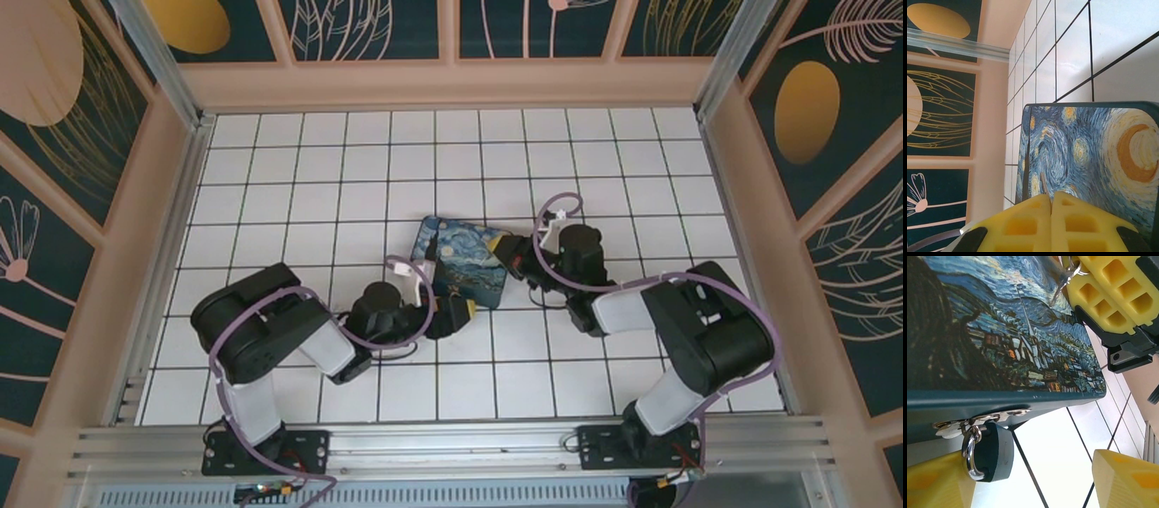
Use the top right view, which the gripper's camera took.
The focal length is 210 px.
- viewer distance to the thin brownish key at (1043,182): 0.148 m.
- measured depth of the box lid at (1099,152): 0.089 m.
- true distance the box lid at (1099,152) to the thin brownish key at (1043,182): 0.069 m.
- measured depth of point (958,112): 0.750 m.
- point (912,169) distance from lens: 0.679 m.
